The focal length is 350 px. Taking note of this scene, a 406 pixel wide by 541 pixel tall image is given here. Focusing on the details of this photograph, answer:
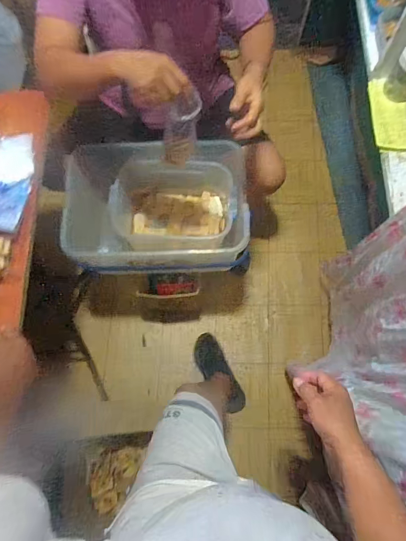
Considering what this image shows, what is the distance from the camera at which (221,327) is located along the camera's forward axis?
135.8 centimetres

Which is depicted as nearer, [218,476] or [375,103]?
[218,476]

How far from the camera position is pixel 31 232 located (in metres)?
0.723

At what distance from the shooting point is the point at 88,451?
1.162 m

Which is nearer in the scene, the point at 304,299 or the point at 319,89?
the point at 304,299

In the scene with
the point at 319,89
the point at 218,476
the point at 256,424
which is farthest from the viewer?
the point at 319,89

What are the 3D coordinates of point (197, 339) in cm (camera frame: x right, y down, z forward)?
(-2.0, 25.6, 130.5)

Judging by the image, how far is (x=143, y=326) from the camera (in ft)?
4.459

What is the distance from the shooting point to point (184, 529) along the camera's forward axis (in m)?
0.276

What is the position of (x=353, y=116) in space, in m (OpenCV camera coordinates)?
(0.628, -0.641, 1.478)

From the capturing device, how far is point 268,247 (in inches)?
55.87

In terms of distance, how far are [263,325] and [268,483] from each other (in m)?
0.531

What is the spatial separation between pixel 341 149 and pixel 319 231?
40.1cm

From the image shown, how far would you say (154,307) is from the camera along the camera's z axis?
53.95 inches

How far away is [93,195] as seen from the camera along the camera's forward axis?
3.432 feet

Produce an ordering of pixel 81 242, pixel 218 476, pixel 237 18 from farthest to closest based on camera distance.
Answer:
pixel 81 242 > pixel 237 18 > pixel 218 476

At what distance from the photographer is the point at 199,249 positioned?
1.089 m

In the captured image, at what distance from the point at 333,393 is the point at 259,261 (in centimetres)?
89.4

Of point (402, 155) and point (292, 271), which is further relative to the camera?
point (292, 271)

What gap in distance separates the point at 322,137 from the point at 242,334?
3.119 ft

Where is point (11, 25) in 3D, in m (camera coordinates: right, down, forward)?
(-0.564, -0.723, 1.047)

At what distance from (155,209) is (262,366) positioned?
690mm

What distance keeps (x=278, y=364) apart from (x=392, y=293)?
2.347ft
